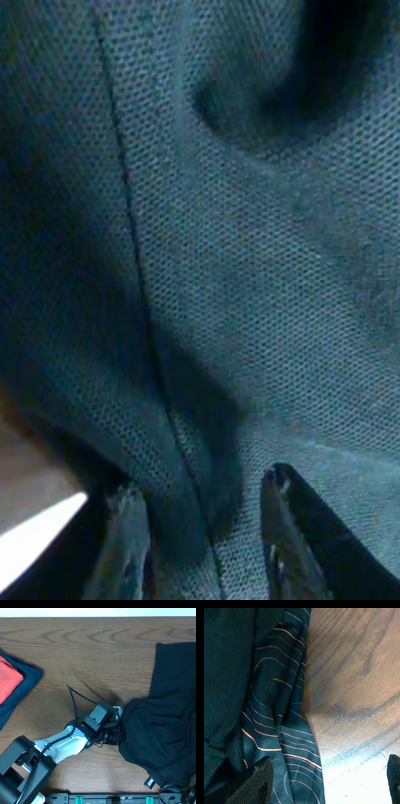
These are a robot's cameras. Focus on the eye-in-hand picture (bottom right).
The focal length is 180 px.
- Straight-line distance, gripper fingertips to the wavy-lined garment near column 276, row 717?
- 93 mm
